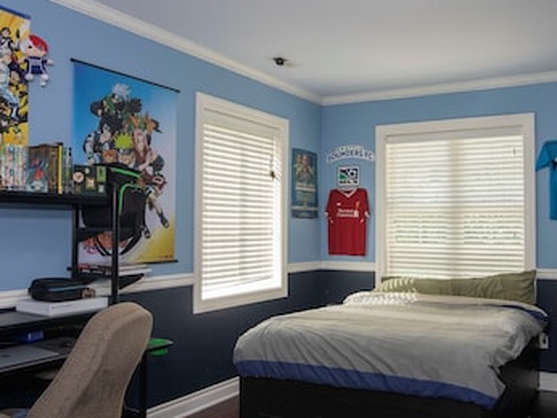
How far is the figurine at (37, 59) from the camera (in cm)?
313.1
